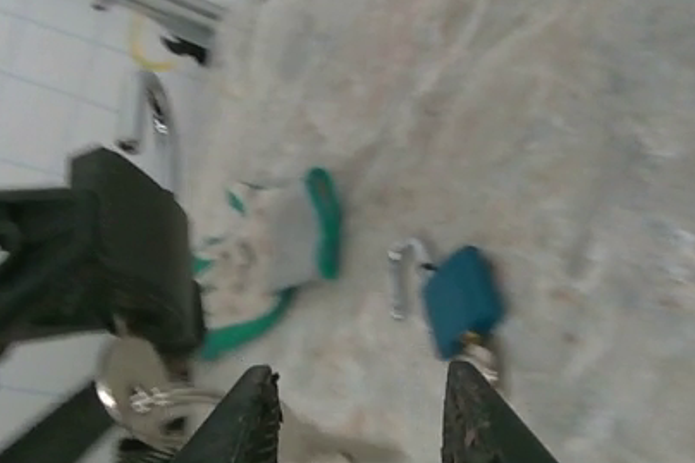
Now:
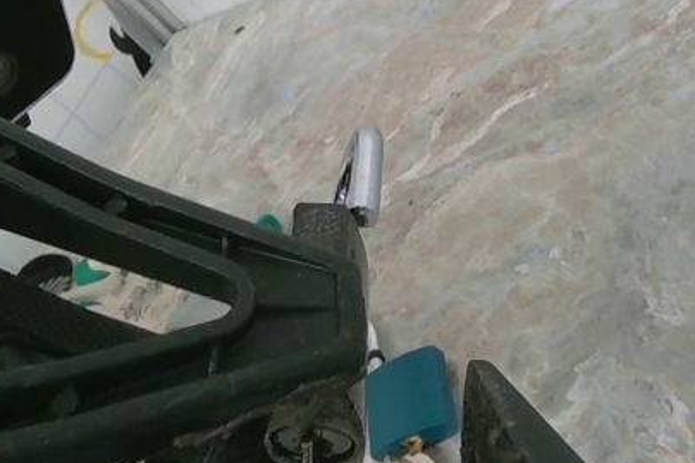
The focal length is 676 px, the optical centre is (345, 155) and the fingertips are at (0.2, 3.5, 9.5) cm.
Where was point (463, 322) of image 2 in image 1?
[494, 214]
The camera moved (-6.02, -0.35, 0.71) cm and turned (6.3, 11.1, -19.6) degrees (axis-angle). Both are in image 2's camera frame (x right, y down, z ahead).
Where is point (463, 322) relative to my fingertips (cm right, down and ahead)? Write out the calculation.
Match in image 1: (494, 214)
Lens distortion: small
Corrected for the turn = (494, 214) rotated by (-6.3, -11.1, 19.6) degrees = (324, 311)
Disparity in x = 324 - 463 = -139 px
Pixels from centre = 324 - 345 = -21 px
Depth = (focal length · move right - pixels from centre · move ahead) / disparity = (676 · (-6.02) - (-21) · 0.71) / (-139) = (-4069.52 - (-14.91)) / (-139) = -4054.61 / (-139) = 29.2 cm
Right of the camera = (x - centre x) · depth / focal length = (463 - 345) · 29.2 / 676 = 5.1 cm
Down from the camera = (y - centre y) · depth / focal length = (322 - 155) · 29.2 / 676 = 7.2 cm
From the fingertips = (right, down, depth) - fingertips = (5.1, 7.2, 29.2) - (0.2, 3.5, 9.5) = (4.9, 3.7, 19.7) cm
Between the fingers? no
